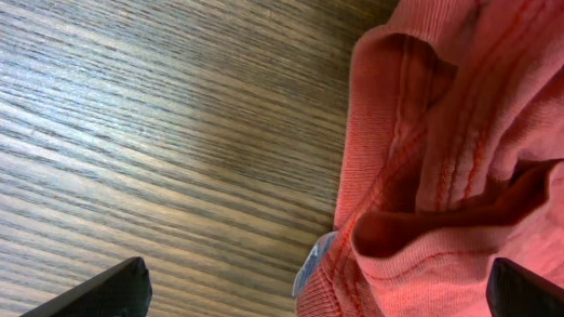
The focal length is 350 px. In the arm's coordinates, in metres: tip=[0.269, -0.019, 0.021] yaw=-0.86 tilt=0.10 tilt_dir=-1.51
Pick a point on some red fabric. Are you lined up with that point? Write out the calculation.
Red fabric: pixel (505, 166)
Where the gripper would land: (311, 196)
Offset right in the picture ≈ 0.054 m
Offset up in the picture ≈ 0.025 m
Picture right, in the arm's axes = (cos(yaw), sin(yaw)) = (cos(-0.86), sin(-0.86)) = (0.652, -0.758)
Picture up, in the arm's axes = (-sin(yaw), cos(yaw)) = (0.758, 0.652)
Move = offset right × picture right + offset up × picture up = 0.054 × (0.652, -0.758) + 0.025 × (0.758, 0.652) = (0.054, -0.025) m
Target = tip + move = (0.269, -0.019) + (0.054, -0.025) = (0.323, -0.044) m
Distance to move = √(0.054² + (-0.025)²) = 0.060 m
Lined up (within 0.02 m)? 0.060 ≥ 0.02, so no
